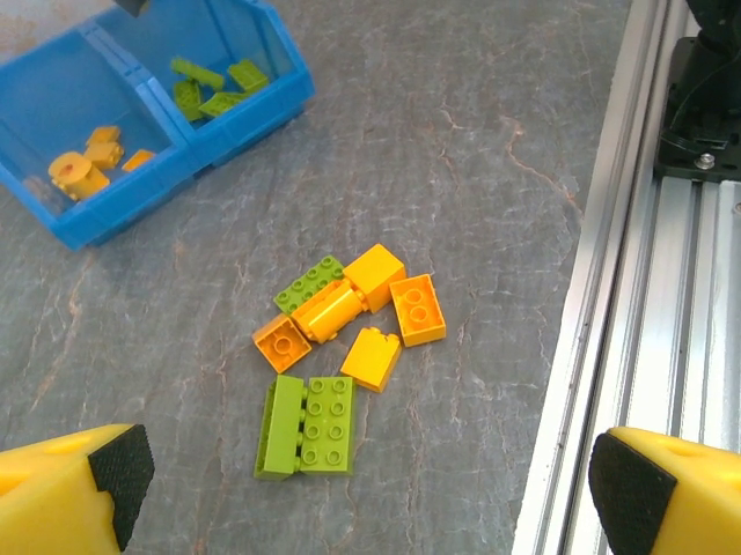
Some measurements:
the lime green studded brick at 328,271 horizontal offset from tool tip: left 3.7 centimeters
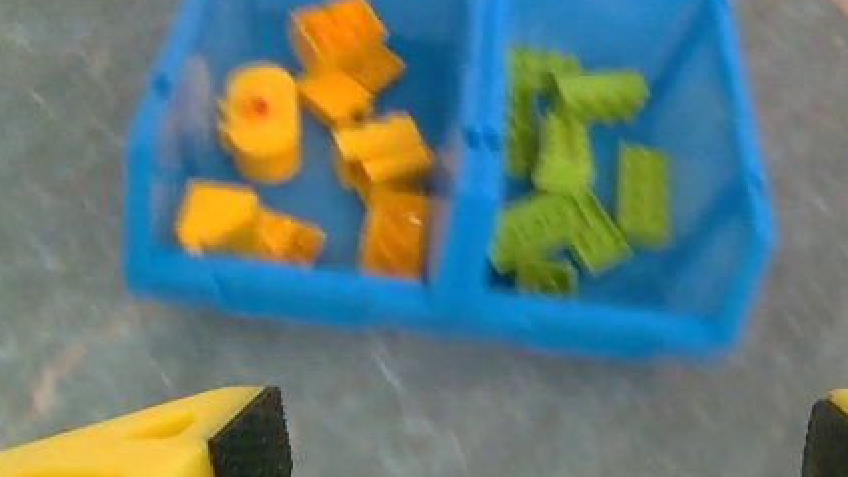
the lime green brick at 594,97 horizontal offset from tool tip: right 3.0 centimeters
